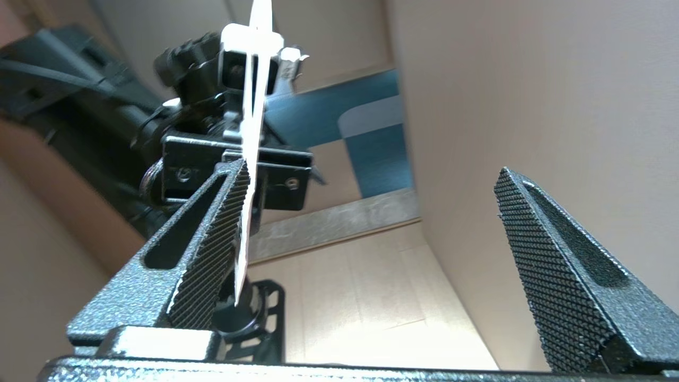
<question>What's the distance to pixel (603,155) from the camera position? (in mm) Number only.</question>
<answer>352</answer>
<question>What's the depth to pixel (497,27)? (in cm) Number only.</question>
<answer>47</answer>
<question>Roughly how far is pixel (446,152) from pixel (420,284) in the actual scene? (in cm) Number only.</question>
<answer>53</answer>
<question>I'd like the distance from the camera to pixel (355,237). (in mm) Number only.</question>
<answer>1448</answer>
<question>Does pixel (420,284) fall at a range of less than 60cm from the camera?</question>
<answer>No.</answer>
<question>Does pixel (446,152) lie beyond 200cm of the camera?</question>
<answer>No.</answer>
